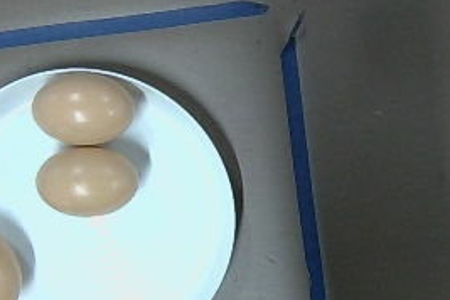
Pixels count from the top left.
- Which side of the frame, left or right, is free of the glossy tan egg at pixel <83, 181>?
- Right.
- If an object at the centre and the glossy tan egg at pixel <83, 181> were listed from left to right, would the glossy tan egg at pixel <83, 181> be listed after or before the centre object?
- Before.
